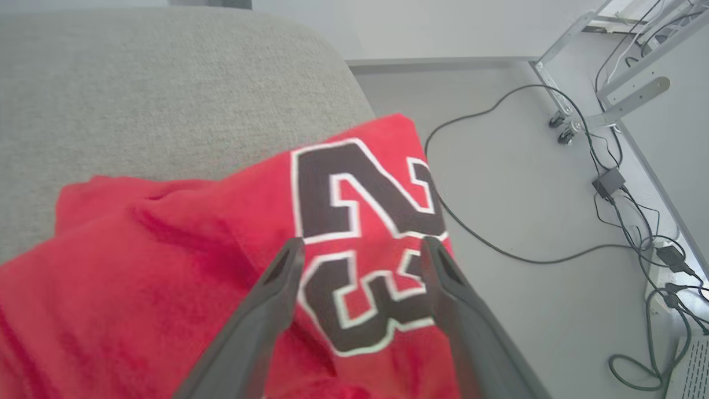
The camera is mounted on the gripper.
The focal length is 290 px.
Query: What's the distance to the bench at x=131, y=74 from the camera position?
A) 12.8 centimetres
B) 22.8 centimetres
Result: B)
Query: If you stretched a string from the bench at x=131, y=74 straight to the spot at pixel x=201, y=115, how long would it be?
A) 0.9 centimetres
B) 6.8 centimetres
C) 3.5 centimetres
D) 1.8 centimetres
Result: B)
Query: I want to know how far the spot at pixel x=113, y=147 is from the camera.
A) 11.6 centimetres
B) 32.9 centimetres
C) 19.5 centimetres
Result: C)
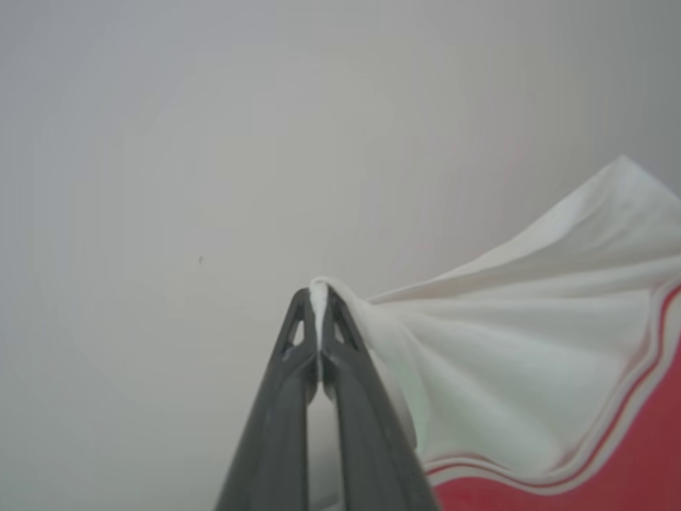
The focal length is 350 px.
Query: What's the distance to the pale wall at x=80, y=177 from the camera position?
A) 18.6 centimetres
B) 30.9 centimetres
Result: B)
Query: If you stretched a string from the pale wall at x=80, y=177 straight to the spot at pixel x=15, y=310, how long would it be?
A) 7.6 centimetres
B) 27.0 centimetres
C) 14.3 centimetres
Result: C)
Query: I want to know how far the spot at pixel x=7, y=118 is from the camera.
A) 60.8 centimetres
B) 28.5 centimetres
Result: B)
